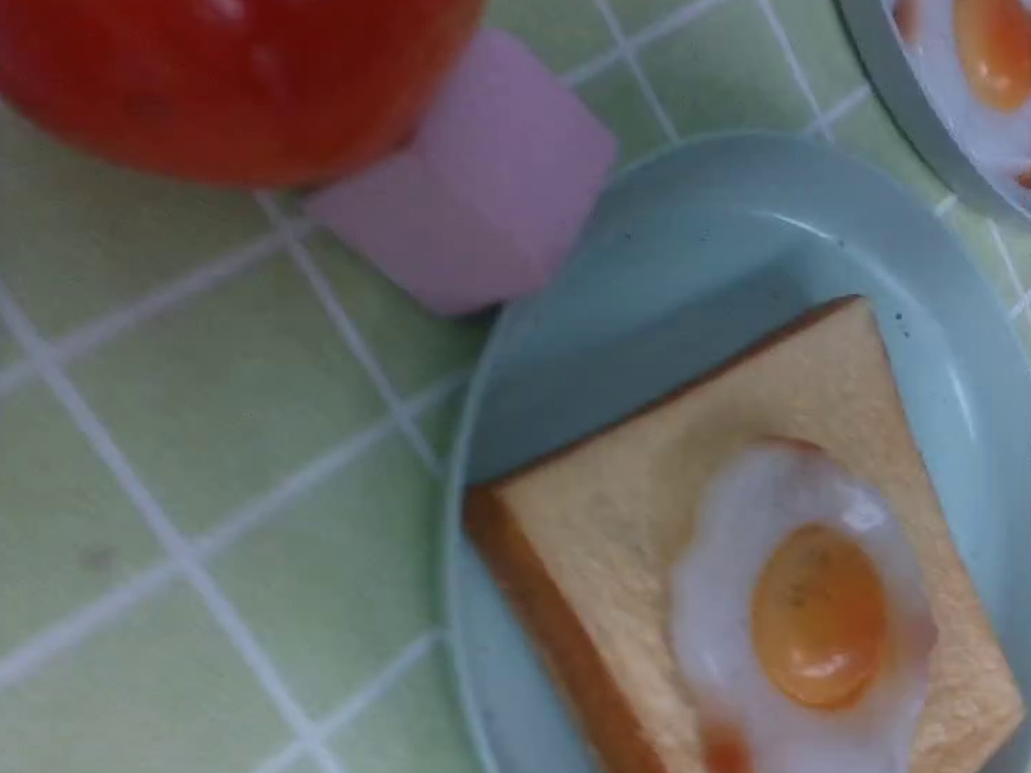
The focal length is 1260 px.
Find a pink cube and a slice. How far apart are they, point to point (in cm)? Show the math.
Pink cube: at (462, 214), depth ≈ 20.9 cm
Slice: at (582, 523), depth ≈ 22.6 cm
Difference across the image ≈ 5.5 cm
Depth difference = 22.6 − 20.9 = 1.7 cm
Total distance = √(difference across the image² + depth difference²) = √(5.5² + 1.7²) = 5.8 cm
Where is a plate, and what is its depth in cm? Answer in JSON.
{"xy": [750, 228], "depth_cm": 28.7}
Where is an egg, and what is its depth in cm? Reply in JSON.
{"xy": [806, 635], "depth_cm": 24.5}
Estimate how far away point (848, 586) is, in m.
0.253
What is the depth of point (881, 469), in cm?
27.7
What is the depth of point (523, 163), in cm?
21.0
